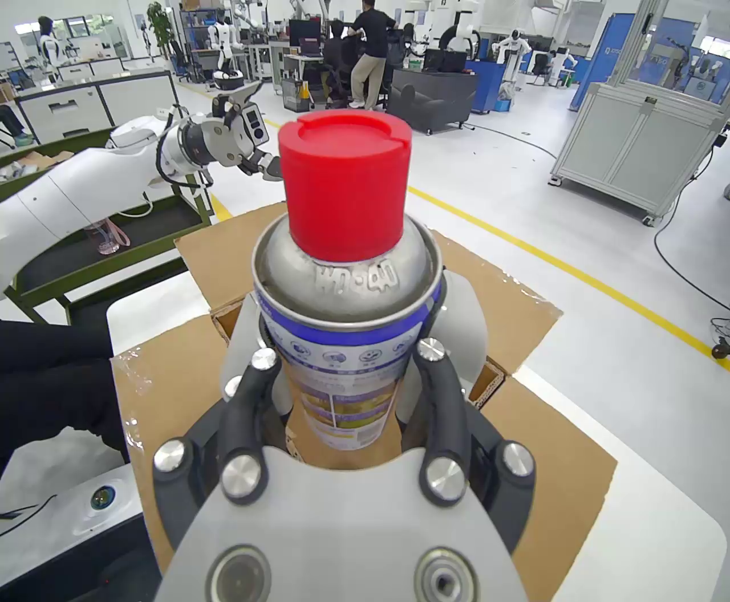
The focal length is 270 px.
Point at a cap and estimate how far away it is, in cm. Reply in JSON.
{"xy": [344, 182], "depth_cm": 5.9}
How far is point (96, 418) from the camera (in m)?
0.55
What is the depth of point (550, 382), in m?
1.09
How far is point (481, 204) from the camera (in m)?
2.13
